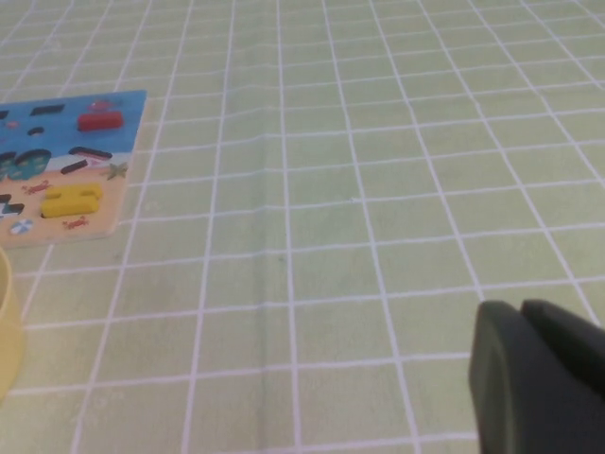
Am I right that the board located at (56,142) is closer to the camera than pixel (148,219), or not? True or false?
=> False
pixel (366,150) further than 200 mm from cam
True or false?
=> True
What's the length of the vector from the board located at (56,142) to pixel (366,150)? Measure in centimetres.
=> 23.6 cm
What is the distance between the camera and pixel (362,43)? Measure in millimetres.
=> 547 mm
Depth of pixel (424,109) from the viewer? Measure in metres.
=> 0.455 m
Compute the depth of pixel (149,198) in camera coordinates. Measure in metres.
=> 0.396 m
